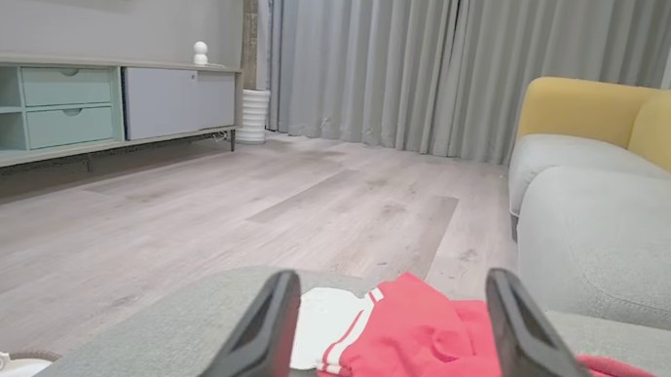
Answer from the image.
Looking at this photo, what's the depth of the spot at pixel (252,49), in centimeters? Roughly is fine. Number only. 331
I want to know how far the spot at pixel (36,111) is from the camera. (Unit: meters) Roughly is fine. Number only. 1.84
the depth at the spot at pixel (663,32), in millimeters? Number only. 3109
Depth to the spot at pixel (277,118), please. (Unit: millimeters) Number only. 4109
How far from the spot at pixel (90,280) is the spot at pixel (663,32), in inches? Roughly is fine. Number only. 143
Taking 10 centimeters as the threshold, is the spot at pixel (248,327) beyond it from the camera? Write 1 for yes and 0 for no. 0
